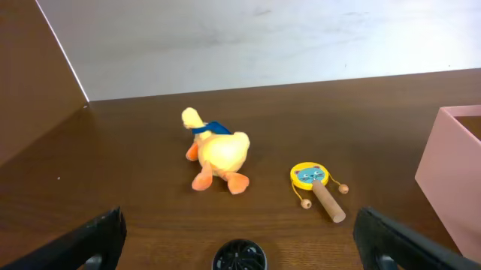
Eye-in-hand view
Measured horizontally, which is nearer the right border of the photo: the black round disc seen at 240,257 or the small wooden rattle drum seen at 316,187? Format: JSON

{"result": "the small wooden rattle drum"}

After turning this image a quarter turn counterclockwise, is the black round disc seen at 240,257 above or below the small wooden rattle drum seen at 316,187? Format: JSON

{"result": "below"}

